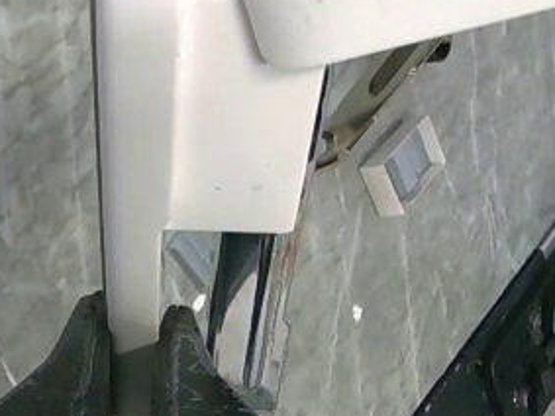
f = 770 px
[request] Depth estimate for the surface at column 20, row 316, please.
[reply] ~246 mm
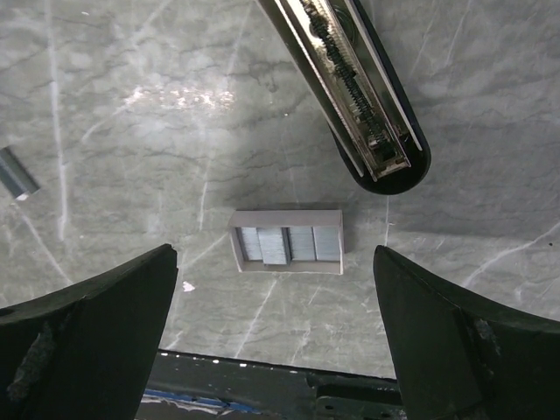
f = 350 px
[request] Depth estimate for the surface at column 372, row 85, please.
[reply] ~107 mm
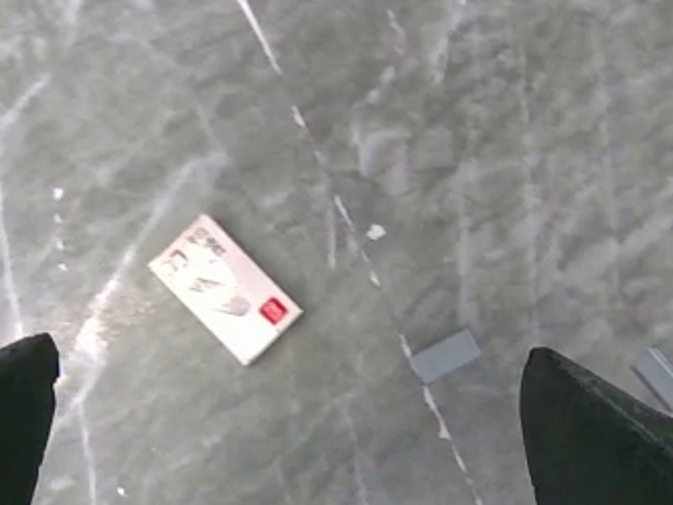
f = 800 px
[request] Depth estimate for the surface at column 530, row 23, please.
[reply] ~338 mm
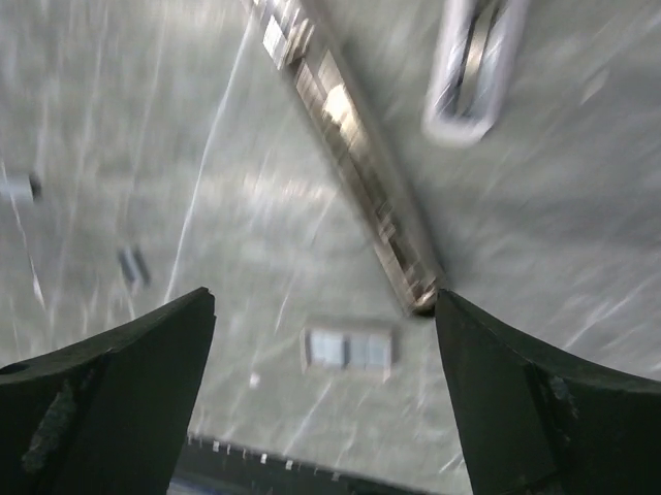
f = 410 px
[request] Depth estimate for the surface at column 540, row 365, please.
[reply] ~77 mm
